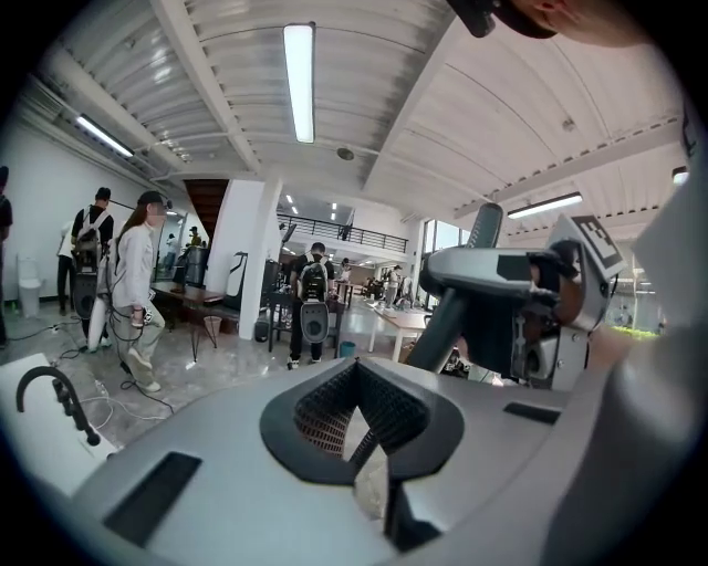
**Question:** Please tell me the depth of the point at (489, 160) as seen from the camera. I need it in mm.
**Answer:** 1422 millimetres

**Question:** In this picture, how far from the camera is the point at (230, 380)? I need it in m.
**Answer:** 1.276 metres

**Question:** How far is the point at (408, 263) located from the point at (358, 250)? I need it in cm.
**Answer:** 150.1 centimetres

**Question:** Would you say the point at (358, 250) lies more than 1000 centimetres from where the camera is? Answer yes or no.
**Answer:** No

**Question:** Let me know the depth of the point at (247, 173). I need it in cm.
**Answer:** 218.9 centimetres

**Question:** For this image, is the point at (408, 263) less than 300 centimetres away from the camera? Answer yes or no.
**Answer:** No

